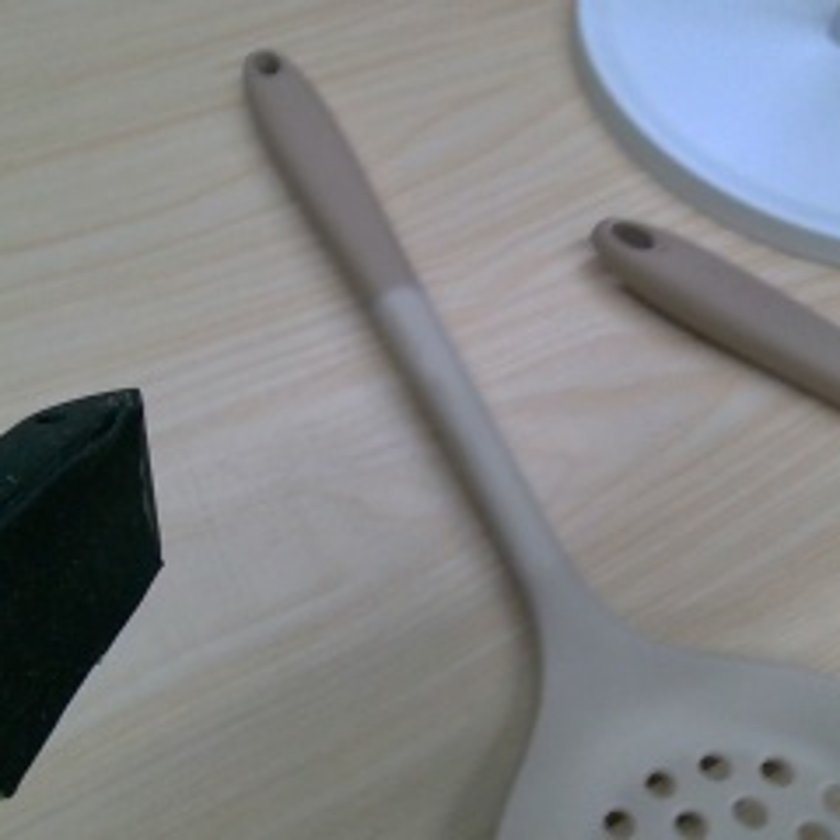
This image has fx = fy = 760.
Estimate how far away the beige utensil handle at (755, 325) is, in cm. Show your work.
Real span: about 2.2 cm
Endpoints: (738, 355), (775, 292)
Apparent span = sqrt((775 - 738)^2 + (355 - 292)^2) = 73 px
Distance from the camera = focal length * real span / apparent span = 760 * 2.2 / 73 = 22.9 cm
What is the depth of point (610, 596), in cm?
19.5
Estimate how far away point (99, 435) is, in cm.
8.1
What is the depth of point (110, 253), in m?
0.23
